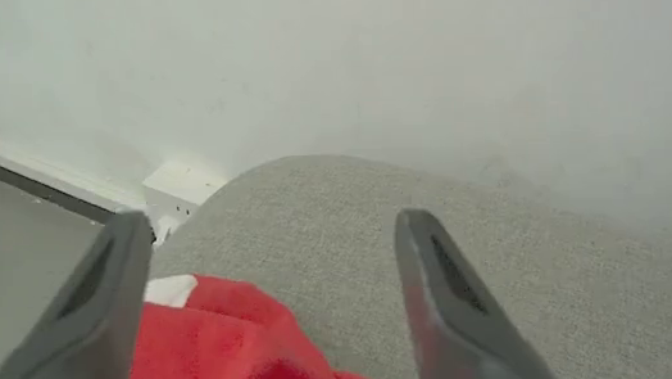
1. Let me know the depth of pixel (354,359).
Around 11.8 in.
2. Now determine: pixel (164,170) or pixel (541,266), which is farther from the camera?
Pixel (164,170).
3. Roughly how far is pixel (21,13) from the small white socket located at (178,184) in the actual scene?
Around 10.8 in.
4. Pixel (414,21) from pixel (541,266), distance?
Around 8.7 in.
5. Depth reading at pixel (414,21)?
Around 18.9 in.
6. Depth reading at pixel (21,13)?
Around 28.3 in.
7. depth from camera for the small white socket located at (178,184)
Around 29.6 in.
